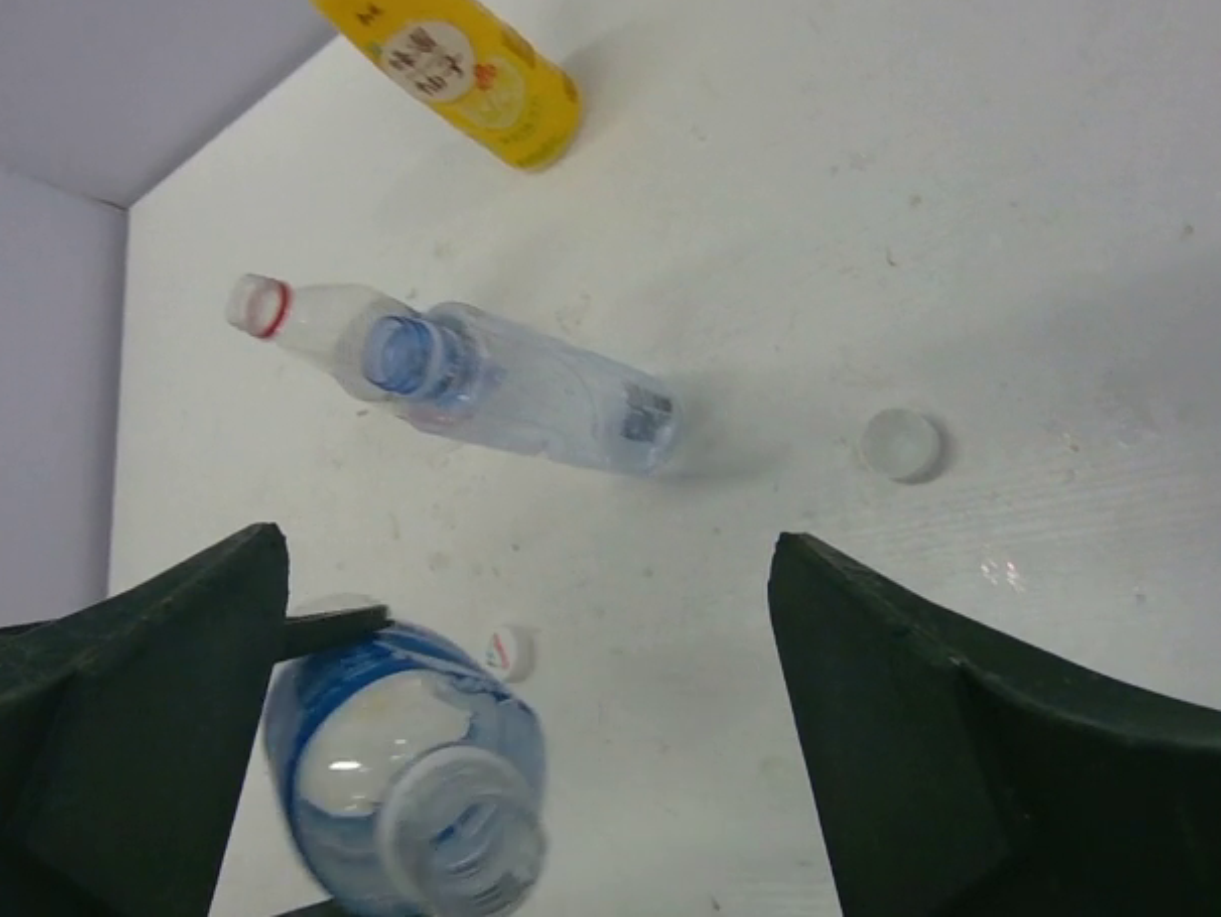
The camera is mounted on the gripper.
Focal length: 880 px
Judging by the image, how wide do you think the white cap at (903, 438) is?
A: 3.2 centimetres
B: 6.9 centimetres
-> A
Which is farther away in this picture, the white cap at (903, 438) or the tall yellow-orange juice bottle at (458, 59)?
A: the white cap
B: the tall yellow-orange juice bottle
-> B
